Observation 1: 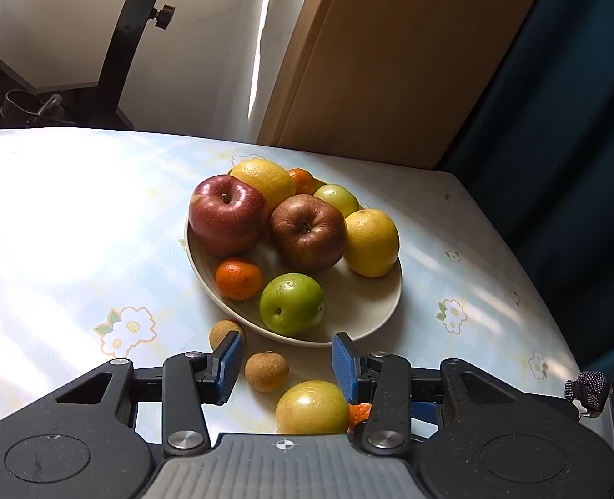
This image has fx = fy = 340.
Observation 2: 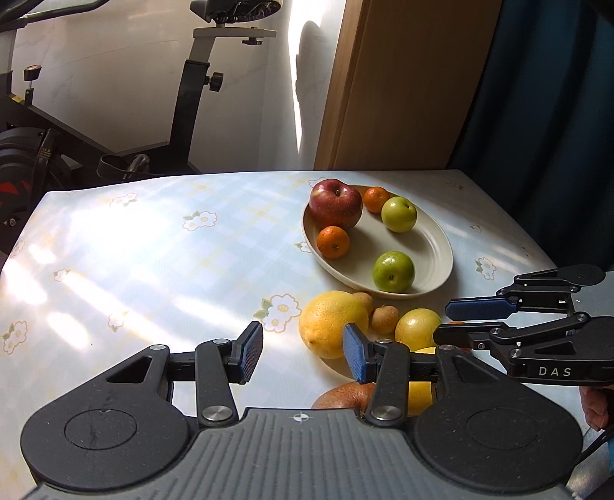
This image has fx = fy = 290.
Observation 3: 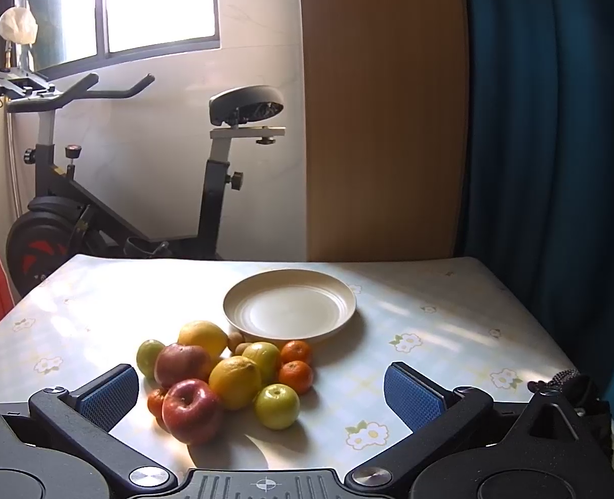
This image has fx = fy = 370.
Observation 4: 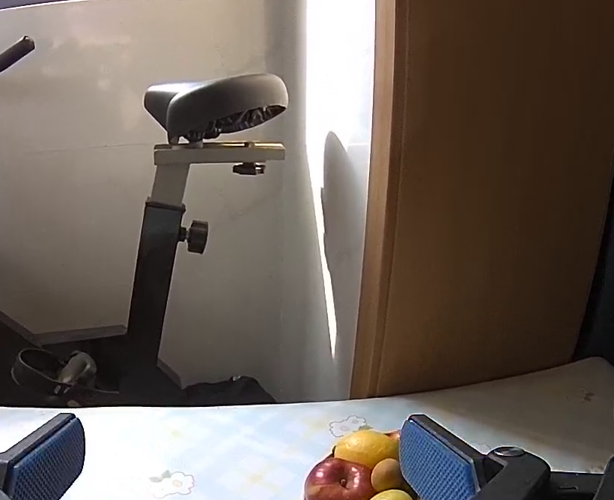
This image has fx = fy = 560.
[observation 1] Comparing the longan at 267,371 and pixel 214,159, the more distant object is pixel 214,159.
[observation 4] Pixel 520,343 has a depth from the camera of 69 centimetres.
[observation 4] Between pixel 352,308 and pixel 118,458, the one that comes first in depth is pixel 118,458.
